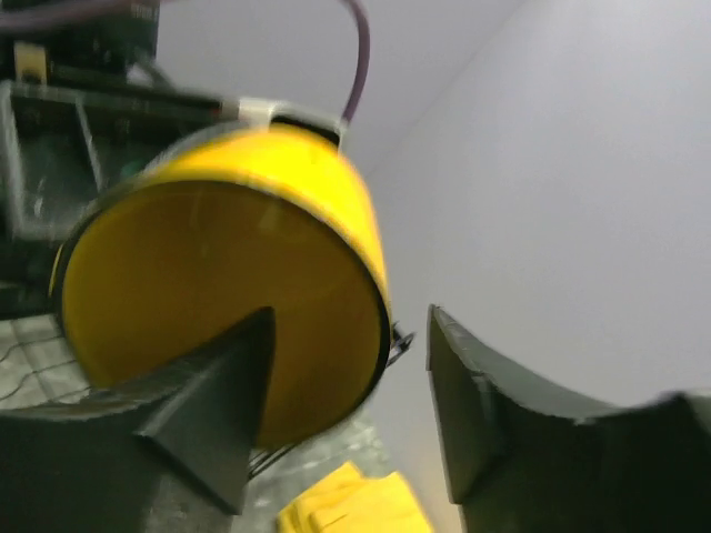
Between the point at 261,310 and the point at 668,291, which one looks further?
the point at 668,291

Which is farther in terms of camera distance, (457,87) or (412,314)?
(457,87)

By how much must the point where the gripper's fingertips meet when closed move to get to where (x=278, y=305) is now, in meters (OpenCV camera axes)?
(-0.024, -0.004, 0.003)

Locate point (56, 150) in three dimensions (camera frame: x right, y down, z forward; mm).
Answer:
(-114, -42, 160)

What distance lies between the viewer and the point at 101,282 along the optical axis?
0.400ft

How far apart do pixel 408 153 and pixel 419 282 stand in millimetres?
290

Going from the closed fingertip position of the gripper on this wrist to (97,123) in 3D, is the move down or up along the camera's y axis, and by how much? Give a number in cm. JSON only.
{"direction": "up", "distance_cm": 7.5}

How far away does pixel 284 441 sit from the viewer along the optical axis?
135 millimetres

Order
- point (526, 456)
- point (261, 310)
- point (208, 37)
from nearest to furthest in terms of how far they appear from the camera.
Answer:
point (526, 456), point (261, 310), point (208, 37)

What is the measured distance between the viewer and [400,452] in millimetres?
759

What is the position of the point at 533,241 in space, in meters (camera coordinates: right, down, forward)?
(0.275, -0.037, 0.703)

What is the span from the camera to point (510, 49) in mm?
819

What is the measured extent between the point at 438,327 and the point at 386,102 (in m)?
0.82

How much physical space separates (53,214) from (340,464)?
0.64m

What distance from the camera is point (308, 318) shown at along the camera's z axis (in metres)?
0.15

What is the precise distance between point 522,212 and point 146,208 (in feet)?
2.27

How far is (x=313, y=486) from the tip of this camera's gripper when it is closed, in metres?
0.53

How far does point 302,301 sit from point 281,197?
0.06 meters

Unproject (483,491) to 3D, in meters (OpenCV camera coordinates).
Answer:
(0.021, 0.040, 0.077)

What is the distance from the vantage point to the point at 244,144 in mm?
137

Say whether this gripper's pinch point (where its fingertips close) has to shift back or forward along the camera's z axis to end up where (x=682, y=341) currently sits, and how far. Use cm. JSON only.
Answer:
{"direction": "forward", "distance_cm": 39.3}

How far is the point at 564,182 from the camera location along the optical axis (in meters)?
0.69

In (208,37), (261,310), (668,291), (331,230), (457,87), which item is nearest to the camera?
(331,230)

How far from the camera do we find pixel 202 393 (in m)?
0.09

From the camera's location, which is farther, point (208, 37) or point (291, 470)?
point (208, 37)

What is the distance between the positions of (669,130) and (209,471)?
0.72 meters

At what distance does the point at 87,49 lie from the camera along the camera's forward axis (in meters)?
0.22
